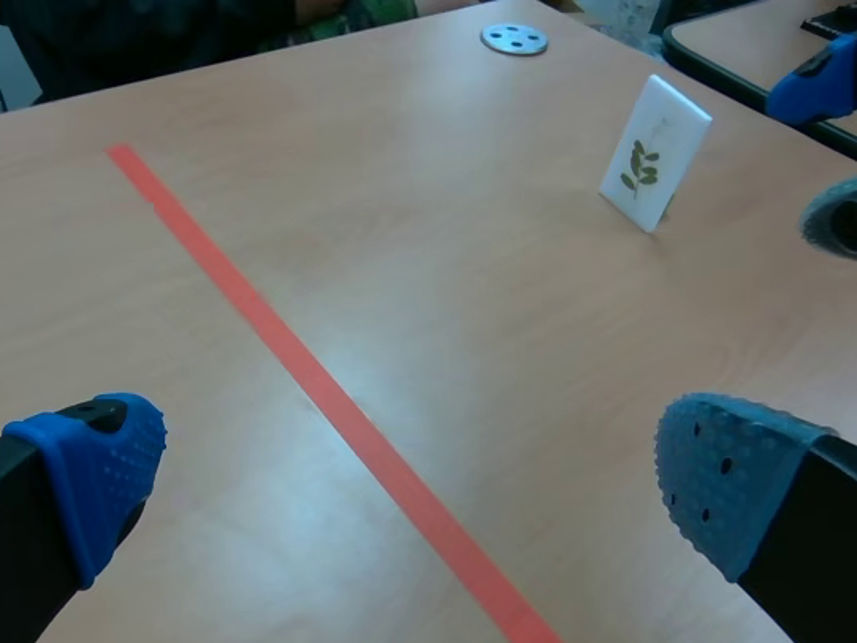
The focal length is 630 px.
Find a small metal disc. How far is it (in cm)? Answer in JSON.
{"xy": [514, 35], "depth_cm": 67.7}
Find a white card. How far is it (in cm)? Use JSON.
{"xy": [656, 154], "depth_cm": 45.7}
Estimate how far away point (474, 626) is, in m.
0.289
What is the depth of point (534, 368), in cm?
38.8
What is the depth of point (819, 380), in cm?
40.0
